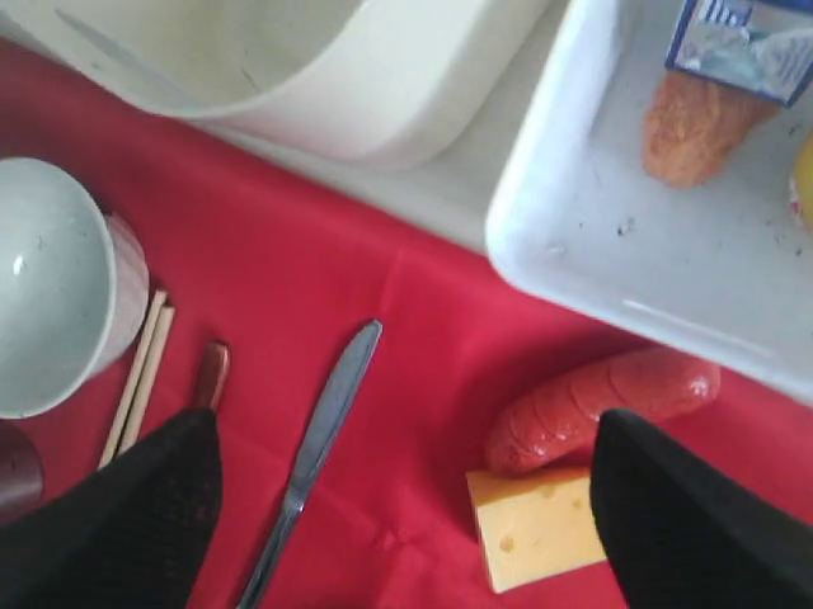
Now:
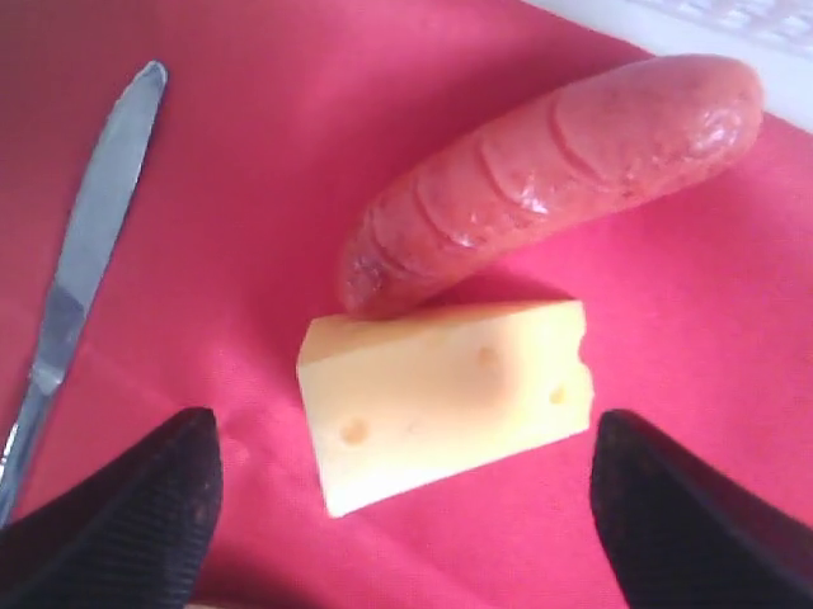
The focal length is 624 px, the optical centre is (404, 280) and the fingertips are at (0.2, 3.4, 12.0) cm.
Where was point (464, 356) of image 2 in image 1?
[565, 503]
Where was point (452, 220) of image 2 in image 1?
[556, 425]
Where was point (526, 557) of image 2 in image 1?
out of view
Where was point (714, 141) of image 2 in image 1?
[694, 395]
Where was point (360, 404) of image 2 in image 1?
[510, 528]
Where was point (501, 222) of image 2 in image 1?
[582, 428]
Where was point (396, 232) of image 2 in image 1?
[524, 429]
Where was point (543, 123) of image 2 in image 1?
[604, 379]
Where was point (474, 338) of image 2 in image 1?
[570, 492]
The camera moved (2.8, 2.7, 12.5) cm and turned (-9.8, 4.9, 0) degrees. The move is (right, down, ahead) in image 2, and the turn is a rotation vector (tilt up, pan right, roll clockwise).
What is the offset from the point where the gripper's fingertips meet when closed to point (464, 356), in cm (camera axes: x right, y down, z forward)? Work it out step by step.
In image 1: (565, 503)
Lens distortion: small
Without the rotation = (565, 503) rotated by (9.8, -4.9, 0) degrees = (503, 386)
Shift in x = 503 - 464 = 39 px
Pixels from centre = 503 - 404 = 99 px
Depth = (focal length * move right - pixels from centre * move ahead) / shift = (624 * 2.8 - 99 * 12.5) / 39 = (1747.2 - 1237.5) / 39 = 509.7 / 39 = 13.1 cm
Right of the camera = (x - centre x) * depth / focal length = (464 - 404) * 13.1 / 624 = 1.3 cm
Down from the camera = (y - centre y) * depth / focal length = (356 - 280) * 13.1 / 624 = 1.6 cm
From the fingertips = (right, down, depth) - fingertips = (1.3, 1.6, 13.1) - (0.2, 3.4, 12.0) = (1.1, -1.8, 1.1) cm
Between the fingers? no
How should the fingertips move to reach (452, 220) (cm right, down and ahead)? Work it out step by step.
In image 1: (556, 425)
Lens distortion: small
Without the rotation = (556, 425) rotated by (9.8, -4.9, 0) degrees = (497, 314)
Shift in y = 314 - 220 = 94 px
Pixels from centre = 314 - 280 = 34 px
Depth = (focal length * move down - pixels from centre * move ahead) / shift = (624 * 2.7 - 34 * 12.5) / 94 = (1684.8 - 425) / 94 = 1259.8 / 94 = 13.4 cm
Right of the camera = (x - centre x) * depth / focal length = (452 - 404) * 13.4 / 624 = 1.0 cm
Down from the camera = (y - centre y) * depth / focal length = (220 - 280) * 13.4 / 624 = -1.3 cm
From the fingertips = (right, down, depth) - fingertips = (1.0, -1.3, 13.4) - (0.2, 3.4, 12.0) = (0.8, -4.7, 1.4) cm
Between the fingers? no
